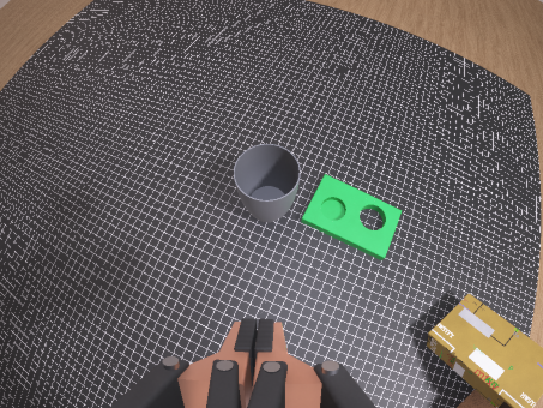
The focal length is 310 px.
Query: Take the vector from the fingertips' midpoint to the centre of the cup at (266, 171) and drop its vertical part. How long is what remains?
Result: 153 mm
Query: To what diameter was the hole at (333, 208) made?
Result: 30 mm
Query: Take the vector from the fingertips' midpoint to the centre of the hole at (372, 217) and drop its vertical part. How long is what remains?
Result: 180 mm
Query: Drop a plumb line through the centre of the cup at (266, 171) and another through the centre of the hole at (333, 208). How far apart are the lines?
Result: 76 mm
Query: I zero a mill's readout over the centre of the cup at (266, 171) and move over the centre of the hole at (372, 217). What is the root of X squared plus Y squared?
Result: 123 mm
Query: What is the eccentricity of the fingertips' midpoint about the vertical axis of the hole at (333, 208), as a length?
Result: 163 mm
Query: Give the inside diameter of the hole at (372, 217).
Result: 33 mm
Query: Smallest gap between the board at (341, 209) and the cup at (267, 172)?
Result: 18 mm
